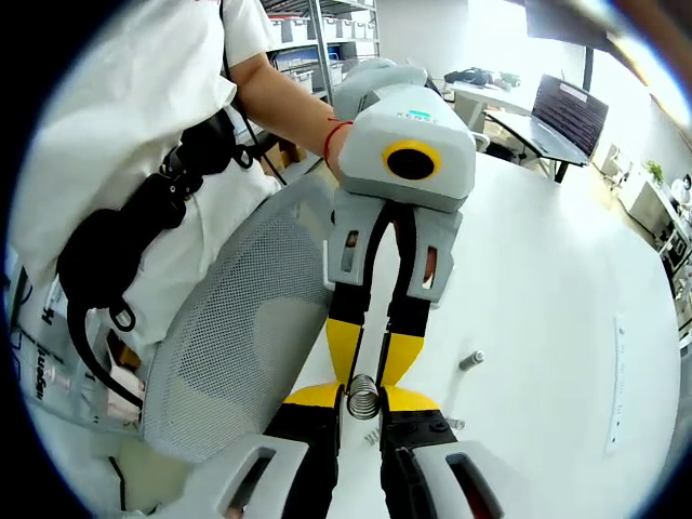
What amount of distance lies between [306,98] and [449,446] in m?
0.299

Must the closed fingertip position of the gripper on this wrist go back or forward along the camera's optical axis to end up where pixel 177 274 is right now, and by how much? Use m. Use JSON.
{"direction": "forward", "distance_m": 0.042}

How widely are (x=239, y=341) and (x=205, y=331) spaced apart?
4.8 centimetres

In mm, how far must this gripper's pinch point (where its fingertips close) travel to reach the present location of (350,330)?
32

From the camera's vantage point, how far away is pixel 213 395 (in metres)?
0.210

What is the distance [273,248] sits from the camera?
0.294 m

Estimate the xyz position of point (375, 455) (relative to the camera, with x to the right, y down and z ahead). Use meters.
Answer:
(0.023, 0.222, 0.218)

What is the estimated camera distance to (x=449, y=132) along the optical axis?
0.259ft

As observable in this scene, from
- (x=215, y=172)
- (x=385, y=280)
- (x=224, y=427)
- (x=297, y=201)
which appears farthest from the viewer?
(x=385, y=280)

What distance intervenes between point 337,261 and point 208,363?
0.217m

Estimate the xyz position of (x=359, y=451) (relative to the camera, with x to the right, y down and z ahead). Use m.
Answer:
(0.003, 0.218, 0.223)

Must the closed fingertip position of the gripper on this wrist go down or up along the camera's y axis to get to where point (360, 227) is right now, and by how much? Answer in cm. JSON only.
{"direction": "up", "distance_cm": 9.1}

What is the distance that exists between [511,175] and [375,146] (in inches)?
24.39

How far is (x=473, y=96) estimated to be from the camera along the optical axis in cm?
124.8

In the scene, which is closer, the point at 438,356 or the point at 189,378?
the point at 189,378

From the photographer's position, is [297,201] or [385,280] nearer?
[297,201]

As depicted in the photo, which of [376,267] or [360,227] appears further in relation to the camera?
[376,267]

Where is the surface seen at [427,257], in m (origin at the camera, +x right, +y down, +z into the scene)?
(0.043, -0.011, 0.135)

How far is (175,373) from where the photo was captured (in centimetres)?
17.7

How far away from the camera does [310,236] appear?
340 millimetres

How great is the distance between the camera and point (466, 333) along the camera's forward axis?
0.954 ft

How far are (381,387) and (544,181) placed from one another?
751 millimetres

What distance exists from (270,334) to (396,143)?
0.285 metres

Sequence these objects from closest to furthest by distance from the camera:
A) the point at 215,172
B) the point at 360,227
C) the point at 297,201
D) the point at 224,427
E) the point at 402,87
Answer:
the point at 402,87 < the point at 360,227 < the point at 215,172 < the point at 224,427 < the point at 297,201

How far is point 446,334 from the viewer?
11.59 inches

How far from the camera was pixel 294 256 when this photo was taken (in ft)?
1.052

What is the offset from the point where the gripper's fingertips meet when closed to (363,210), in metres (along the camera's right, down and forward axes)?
(0.000, -0.103, 0.014)
